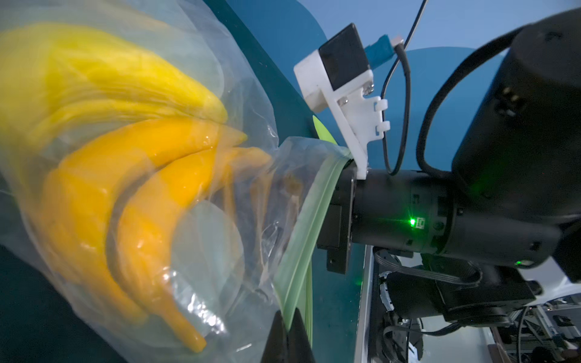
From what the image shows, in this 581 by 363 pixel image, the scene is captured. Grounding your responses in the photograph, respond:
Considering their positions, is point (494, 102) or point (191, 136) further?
point (191, 136)

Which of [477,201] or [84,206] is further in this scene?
[477,201]

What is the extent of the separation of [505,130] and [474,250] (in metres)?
0.073

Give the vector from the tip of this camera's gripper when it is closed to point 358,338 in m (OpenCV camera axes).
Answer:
(0.083, 0.113, 0.144)

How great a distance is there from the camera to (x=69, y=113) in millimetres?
112

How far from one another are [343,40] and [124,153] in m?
0.147

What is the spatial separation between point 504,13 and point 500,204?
1.390ft

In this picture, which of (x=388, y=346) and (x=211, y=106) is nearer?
(x=211, y=106)

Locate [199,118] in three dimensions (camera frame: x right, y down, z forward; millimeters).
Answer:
(-77, -58, 176)

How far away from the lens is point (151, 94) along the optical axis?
0.479 ft

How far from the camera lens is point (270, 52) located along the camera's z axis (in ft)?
1.445

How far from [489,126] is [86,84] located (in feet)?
0.714

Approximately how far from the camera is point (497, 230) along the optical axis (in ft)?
0.396

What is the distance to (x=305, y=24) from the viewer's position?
417mm

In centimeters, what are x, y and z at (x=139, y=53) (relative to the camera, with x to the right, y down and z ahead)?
(-9.9, -8.5, 13.5)

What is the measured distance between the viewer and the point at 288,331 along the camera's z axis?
7.6cm

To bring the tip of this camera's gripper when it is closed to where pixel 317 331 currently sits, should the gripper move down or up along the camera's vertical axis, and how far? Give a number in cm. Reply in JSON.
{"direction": "down", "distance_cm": 8.2}

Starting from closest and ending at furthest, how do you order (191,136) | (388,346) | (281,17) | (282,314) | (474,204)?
(282,314)
(474,204)
(191,136)
(388,346)
(281,17)

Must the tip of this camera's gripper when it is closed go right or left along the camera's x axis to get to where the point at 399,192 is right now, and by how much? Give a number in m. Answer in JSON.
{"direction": "right", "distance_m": 0.077}

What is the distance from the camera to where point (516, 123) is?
0.288 ft

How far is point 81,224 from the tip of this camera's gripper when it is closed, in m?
0.106

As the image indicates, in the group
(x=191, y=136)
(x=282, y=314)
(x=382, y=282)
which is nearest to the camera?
(x=282, y=314)

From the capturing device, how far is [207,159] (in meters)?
0.167

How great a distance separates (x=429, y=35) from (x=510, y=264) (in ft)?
1.390

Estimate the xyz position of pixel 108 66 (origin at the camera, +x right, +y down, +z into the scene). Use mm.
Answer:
(-110, -72, 125)

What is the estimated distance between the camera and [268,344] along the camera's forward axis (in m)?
0.069

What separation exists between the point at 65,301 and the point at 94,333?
0.072 ft
